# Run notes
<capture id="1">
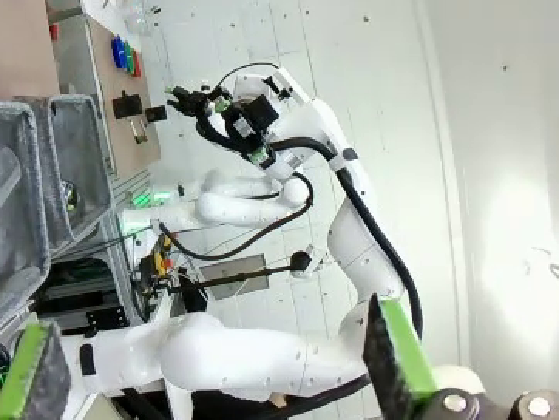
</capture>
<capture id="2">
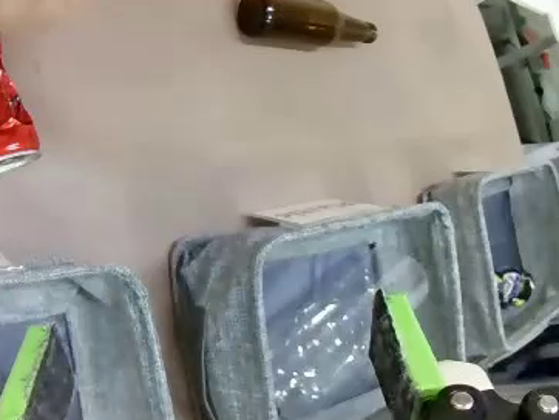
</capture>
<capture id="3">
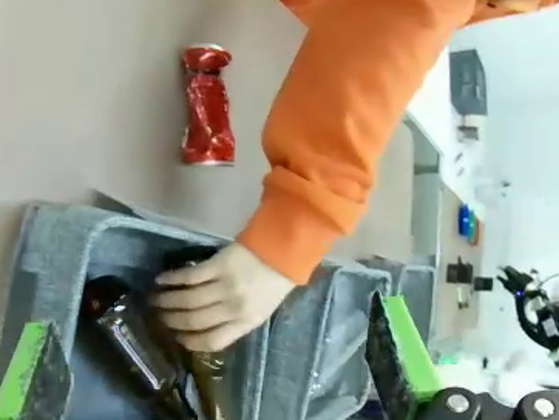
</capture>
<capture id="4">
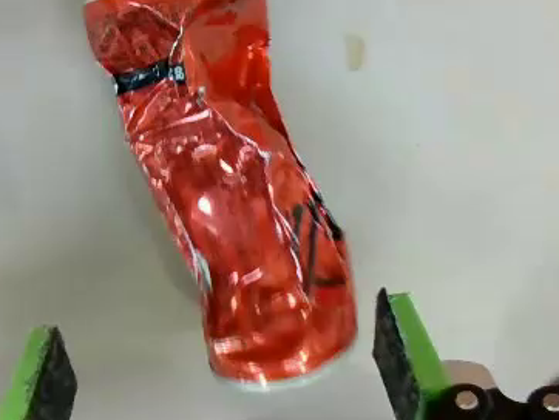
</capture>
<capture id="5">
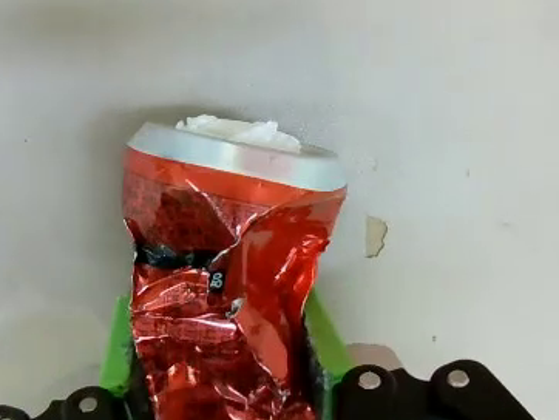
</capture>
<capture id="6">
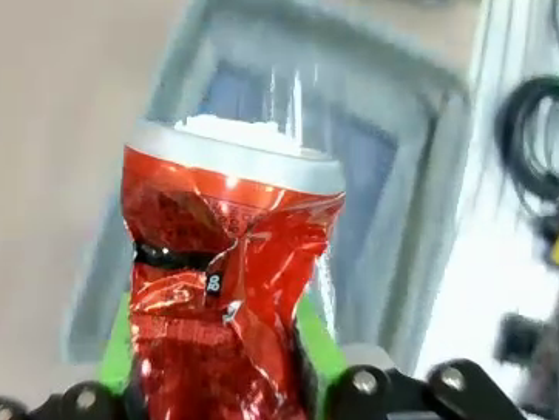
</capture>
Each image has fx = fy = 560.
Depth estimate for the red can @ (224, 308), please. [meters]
0.13 meters

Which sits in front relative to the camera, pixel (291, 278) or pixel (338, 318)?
Pixel (291, 278)

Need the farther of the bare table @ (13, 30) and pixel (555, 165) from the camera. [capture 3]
Pixel (555, 165)

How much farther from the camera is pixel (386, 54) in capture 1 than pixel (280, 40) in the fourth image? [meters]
3.46 meters

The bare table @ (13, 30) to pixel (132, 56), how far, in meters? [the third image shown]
0.14 meters

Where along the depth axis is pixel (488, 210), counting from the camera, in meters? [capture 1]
3.35 meters

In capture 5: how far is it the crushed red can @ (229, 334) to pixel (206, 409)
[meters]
0.02 meters

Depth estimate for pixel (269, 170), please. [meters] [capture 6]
0.13 meters

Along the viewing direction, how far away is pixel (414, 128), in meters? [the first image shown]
3.77 meters

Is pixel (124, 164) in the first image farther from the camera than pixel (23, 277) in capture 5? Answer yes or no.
Yes

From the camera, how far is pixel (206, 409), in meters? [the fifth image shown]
0.12 meters

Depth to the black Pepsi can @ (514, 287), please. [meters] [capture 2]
0.75 meters

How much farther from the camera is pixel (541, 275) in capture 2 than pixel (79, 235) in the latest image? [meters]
0.43 meters

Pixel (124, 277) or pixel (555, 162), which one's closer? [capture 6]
Pixel (124, 277)

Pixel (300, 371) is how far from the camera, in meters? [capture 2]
0.53 meters

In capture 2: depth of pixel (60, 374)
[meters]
0.13 meters

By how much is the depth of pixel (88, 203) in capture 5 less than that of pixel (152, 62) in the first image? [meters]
3.38 meters

